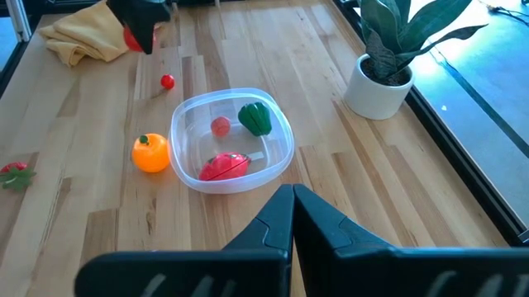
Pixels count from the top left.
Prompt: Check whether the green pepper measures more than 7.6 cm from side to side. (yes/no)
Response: No

